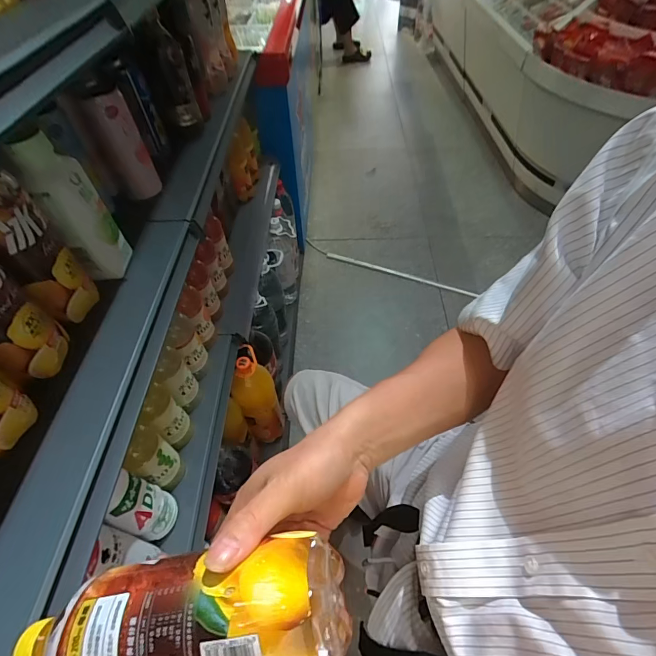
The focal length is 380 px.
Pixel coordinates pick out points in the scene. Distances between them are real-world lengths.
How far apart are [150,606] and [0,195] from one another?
0.335 metres

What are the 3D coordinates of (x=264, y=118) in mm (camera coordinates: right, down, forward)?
(-175, -573, 1043)

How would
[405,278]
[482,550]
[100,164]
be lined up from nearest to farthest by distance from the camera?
[482,550]
[100,164]
[405,278]

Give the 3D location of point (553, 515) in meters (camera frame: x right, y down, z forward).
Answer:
(0.149, 0.124, 0.252)

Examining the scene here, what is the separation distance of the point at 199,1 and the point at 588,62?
1.086 metres

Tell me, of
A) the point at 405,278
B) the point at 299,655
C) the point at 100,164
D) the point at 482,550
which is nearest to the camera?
the point at 299,655

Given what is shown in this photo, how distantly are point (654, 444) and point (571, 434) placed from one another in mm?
51

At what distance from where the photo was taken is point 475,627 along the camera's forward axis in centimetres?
27.5

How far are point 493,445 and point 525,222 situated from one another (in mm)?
1478

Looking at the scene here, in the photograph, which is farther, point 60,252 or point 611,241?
point 60,252

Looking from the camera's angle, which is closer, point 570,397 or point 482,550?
point 570,397

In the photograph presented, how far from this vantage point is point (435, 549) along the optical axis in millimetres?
308

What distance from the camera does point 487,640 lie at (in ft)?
0.874

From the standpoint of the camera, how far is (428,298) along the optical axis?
1.414 m

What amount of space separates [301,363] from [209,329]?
25.13 inches

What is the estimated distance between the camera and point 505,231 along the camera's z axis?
1.537 m

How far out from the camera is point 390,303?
1.423m

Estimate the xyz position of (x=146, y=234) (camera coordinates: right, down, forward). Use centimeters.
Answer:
(-24.2, -12.4, 50.9)

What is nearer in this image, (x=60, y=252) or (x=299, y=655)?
(x=299, y=655)

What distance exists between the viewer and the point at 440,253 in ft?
4.939

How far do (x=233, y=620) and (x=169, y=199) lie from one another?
57.7 centimetres

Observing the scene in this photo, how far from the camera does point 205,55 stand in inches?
26.71

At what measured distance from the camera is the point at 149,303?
1.710ft
